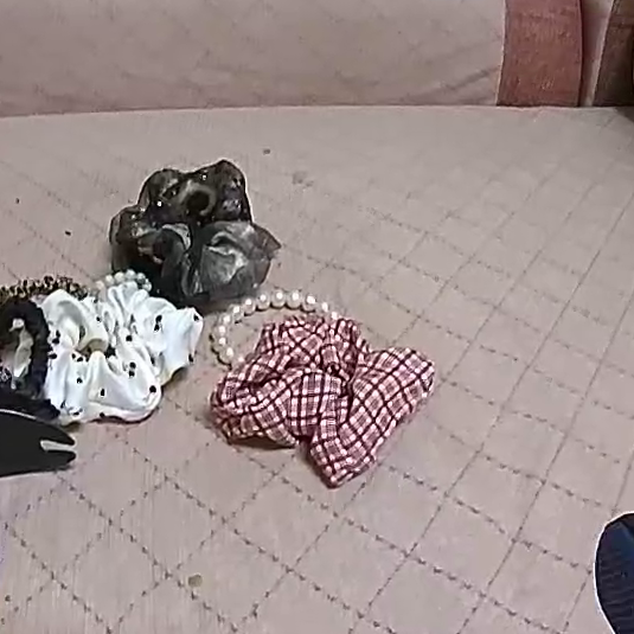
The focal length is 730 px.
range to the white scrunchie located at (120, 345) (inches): 13.1
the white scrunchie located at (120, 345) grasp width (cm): 7.0
